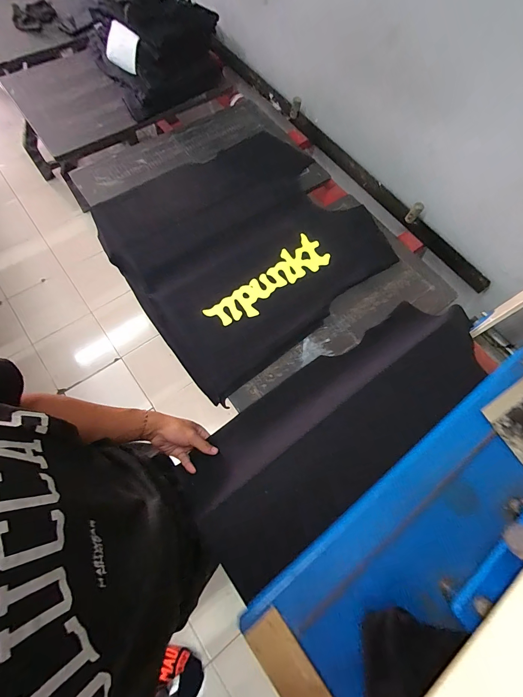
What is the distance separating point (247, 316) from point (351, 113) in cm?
67.0

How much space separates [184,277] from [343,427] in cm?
51.1

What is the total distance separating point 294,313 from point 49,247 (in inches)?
78.06

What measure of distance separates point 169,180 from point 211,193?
0.525 ft

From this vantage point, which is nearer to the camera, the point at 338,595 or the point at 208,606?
the point at 338,595

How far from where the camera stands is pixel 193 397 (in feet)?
5.317

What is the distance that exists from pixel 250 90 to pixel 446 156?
71.9cm

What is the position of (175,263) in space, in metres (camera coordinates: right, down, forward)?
(-0.219, -0.216, 0.819)

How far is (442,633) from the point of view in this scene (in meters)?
0.377

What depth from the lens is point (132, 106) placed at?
104.4cm

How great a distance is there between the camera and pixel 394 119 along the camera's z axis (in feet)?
2.794

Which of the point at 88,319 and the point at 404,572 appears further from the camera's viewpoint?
the point at 88,319

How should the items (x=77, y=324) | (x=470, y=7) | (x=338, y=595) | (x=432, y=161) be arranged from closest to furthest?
(x=338, y=595), (x=470, y=7), (x=432, y=161), (x=77, y=324)

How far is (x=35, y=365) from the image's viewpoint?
5.349ft

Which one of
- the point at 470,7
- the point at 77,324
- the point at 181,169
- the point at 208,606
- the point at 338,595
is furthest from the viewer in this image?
the point at 77,324

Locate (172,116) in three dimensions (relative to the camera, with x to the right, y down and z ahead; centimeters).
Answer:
(-30.1, -78.0, 108.6)

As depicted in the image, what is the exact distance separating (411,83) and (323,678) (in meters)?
1.125

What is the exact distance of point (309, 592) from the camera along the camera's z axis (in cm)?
40.2

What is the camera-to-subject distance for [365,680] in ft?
1.220

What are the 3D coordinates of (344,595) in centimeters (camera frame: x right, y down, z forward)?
(10.2, 30.6, 40.0)

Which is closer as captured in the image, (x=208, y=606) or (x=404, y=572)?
(x=404, y=572)

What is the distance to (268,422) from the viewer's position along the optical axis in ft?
2.105

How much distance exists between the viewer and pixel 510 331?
0.841 meters
